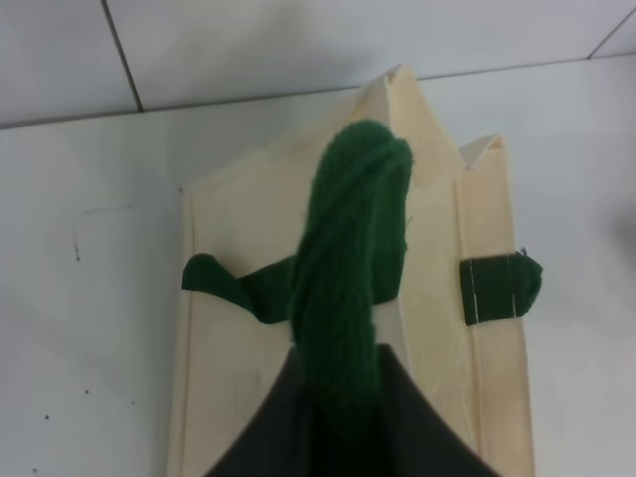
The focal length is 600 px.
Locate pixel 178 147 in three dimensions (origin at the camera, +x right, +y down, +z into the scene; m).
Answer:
(-0.099, -0.065, 0.415)

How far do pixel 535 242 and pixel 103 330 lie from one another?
0.303 m

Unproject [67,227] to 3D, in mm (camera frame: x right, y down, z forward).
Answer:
(-164, -10, 391)

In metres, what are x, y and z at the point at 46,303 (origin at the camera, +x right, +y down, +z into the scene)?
(-0.172, 0.038, 0.378)

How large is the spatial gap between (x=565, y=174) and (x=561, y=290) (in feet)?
0.302

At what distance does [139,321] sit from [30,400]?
7.6 centimetres

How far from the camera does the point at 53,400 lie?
1.199ft

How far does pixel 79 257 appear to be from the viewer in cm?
38.7

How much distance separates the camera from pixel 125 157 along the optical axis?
40.8 cm

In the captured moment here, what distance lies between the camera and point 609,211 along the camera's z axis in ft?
1.512

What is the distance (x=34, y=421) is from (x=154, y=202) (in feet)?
0.496

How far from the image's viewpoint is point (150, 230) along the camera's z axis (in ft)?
1.307

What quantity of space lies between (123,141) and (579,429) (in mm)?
363

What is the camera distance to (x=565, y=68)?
19.30 inches

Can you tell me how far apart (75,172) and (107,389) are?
142 millimetres

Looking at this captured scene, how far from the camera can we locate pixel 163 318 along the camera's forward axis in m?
0.386

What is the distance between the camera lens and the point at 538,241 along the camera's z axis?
0.445 meters

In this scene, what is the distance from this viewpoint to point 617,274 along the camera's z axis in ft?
1.465
